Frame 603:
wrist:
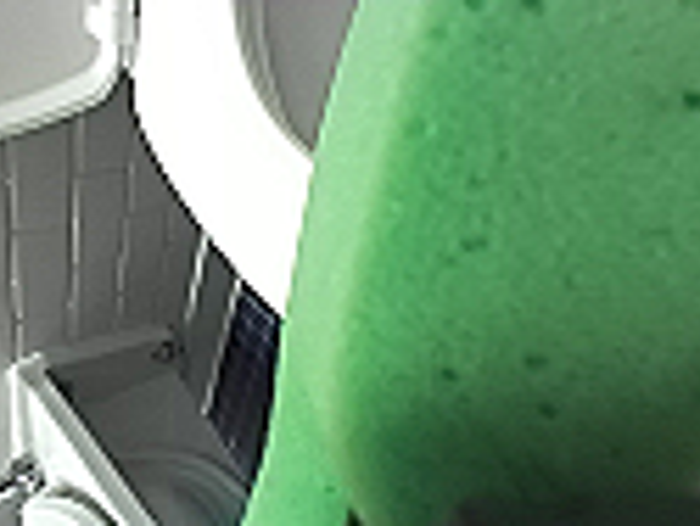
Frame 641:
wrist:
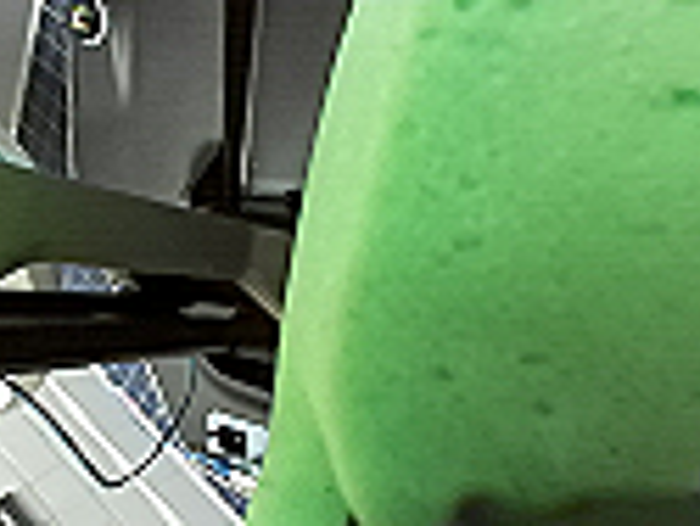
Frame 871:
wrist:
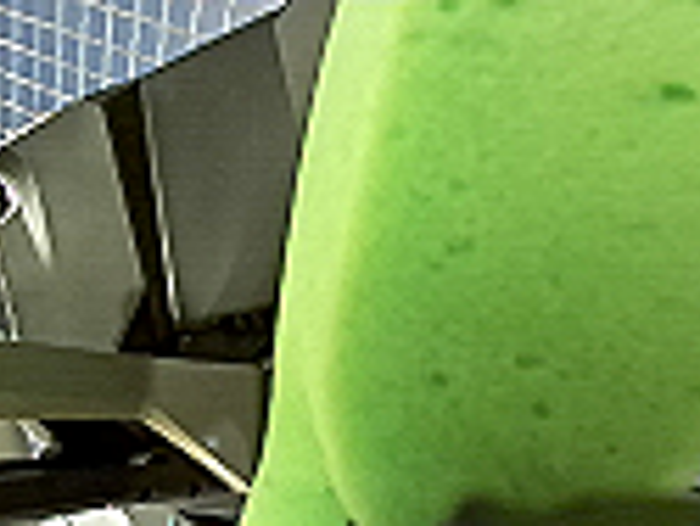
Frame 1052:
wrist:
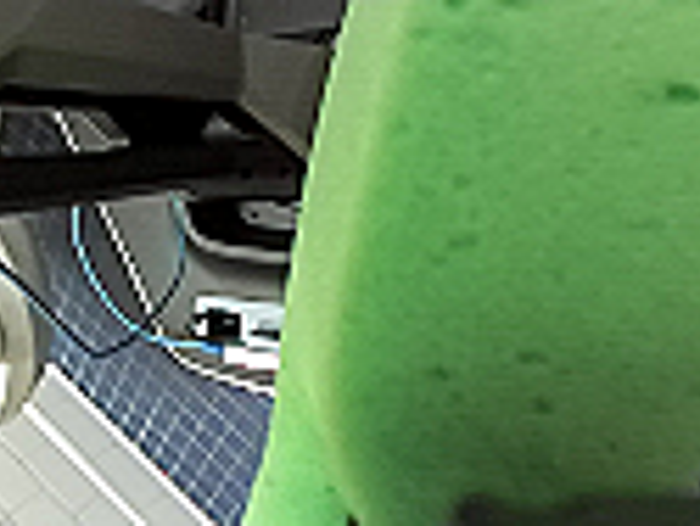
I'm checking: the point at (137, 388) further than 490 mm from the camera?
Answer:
yes
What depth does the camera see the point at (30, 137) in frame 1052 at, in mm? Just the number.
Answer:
994
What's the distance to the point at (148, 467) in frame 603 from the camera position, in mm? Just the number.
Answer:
782
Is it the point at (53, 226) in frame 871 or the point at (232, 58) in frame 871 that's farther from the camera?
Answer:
point at (53, 226) in frame 871
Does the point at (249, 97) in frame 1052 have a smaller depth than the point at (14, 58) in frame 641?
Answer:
yes
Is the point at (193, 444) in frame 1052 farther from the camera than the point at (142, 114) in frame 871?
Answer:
yes
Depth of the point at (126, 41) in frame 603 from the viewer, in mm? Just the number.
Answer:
289
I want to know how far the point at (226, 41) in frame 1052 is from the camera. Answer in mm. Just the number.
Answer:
229
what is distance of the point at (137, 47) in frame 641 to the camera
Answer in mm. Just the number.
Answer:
496
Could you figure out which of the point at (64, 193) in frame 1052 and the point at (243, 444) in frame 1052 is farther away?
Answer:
point at (243, 444) in frame 1052
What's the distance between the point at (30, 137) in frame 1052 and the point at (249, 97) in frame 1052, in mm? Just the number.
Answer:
986
